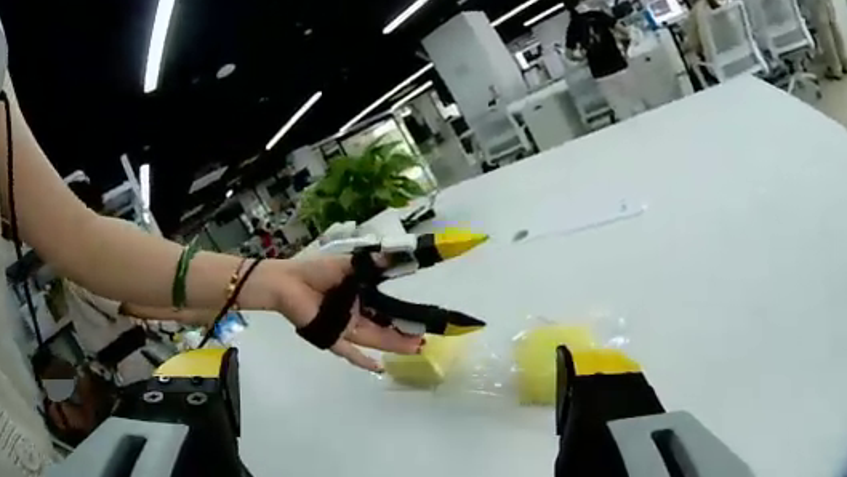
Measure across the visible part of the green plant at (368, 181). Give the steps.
Physical size ≈ 37.0 cm
Endpoints: (299, 209), (417, 163)
Size in pixels = √((417 − 299)² + (209 − 163)²) = 127 px
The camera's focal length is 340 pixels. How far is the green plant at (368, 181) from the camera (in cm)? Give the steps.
Depth = focal length × physical size / size in pixels = 340 × 37.0 / 127 = 99.1 cm
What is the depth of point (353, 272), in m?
0.329
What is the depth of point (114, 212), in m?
2.070
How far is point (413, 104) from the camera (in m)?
5.500
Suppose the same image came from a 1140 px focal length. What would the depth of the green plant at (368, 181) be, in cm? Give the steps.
Depth = focal length × physical size / size in pixels = 1140 × 37.0 / 127 = 332.1 cm
